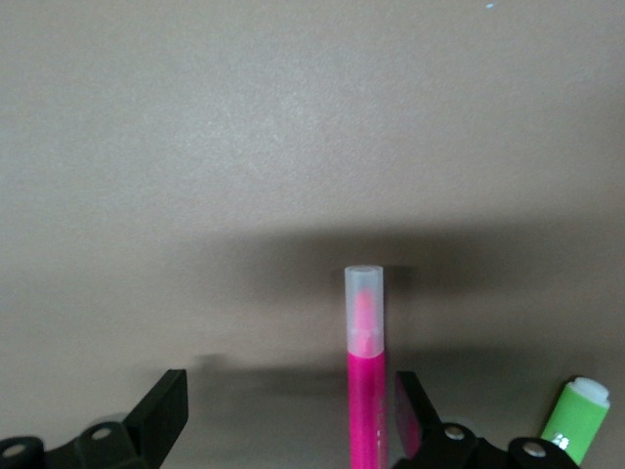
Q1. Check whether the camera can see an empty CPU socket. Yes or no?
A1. No.

